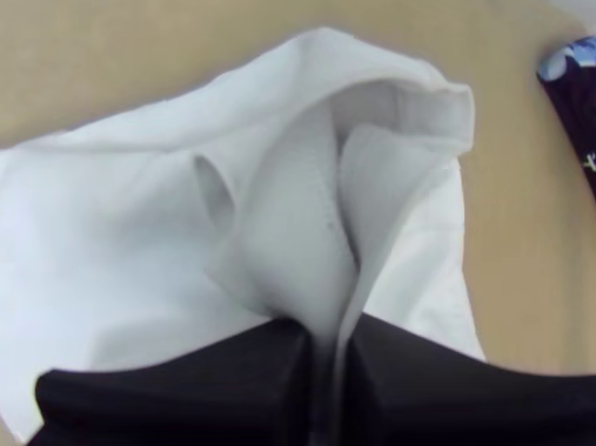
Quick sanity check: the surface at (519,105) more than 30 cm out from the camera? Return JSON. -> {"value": true}
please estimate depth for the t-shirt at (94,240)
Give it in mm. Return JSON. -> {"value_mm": 200}
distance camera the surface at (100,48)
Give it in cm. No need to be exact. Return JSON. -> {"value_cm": 22}
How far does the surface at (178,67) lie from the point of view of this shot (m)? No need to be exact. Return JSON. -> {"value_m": 0.24}
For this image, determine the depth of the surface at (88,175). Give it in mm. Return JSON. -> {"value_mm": 202}
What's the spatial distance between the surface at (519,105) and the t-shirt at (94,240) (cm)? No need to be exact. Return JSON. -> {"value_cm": 42}
